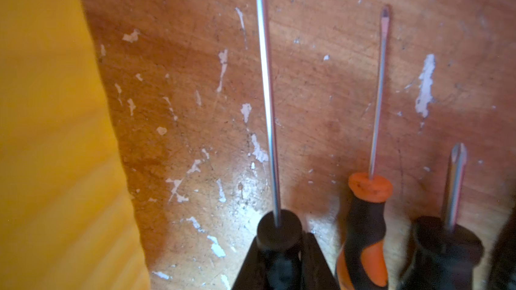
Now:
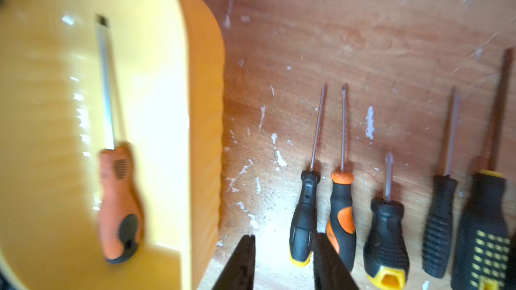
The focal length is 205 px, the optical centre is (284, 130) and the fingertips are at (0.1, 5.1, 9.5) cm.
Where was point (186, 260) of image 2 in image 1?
out of view
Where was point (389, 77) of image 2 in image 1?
out of view
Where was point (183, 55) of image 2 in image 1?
out of view
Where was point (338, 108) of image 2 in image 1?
[368, 58]
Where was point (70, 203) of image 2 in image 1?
out of view
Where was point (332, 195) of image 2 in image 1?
[350, 218]
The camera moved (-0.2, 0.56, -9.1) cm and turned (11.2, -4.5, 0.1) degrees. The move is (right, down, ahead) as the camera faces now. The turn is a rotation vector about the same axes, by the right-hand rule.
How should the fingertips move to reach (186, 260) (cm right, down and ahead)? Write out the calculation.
In image 1: out of view, so can't triangulate
Depth ≈ 11.7 cm
Right of the camera ≈ -5.6 cm
Down from the camera ≈ 6.9 cm
From the fingertips = (right, down, depth) − fingertips = (-5.6, 6.9, 11.7) − (0.1, 5.1, 9.5) = (-5.7, 1.8, 2.2) cm
Between the fingers? no
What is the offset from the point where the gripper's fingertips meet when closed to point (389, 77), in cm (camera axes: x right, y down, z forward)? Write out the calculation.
In image 1: out of view, so can't triangulate
Depth ≈ 18.4 cm
Right of the camera ≈ 9.5 cm
Down from the camera ≈ -4.4 cm
From the fingertips = (right, down, depth) − fingertips = (9.5, -4.4, 18.4) − (0.1, 5.1, 9.5) = (9.4, -9.5, 8.9) cm
Between the fingers? no
